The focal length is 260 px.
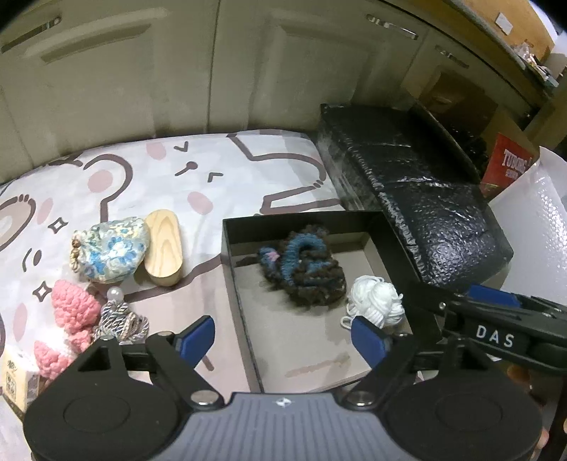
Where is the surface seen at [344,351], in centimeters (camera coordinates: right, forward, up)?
(6.6, 27.5, -11.3)

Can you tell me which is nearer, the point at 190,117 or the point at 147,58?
the point at 147,58

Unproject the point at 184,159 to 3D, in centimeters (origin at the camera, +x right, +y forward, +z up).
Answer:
(-14.8, 33.7, 13.3)

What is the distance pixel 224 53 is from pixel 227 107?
0.303ft

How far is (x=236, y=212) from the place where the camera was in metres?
0.323

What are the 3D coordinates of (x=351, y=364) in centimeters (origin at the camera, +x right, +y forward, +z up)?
(7.4, 26.8, -12.7)

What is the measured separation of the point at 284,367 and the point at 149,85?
44.5cm

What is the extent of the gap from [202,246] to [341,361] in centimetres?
20.4

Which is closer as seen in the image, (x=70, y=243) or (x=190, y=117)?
(x=70, y=243)

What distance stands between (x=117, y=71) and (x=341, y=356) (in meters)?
0.525

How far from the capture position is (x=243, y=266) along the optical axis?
0.949ft

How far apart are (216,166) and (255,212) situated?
94 mm

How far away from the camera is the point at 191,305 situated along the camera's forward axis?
25.6cm

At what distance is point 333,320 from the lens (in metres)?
0.287

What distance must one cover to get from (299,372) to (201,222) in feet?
0.671

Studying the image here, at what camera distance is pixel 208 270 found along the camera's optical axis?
0.908 ft

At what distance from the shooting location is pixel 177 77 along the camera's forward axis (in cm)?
30.3

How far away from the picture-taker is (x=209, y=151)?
356mm

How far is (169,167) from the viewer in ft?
1.063

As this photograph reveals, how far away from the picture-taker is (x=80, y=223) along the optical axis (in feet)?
0.834
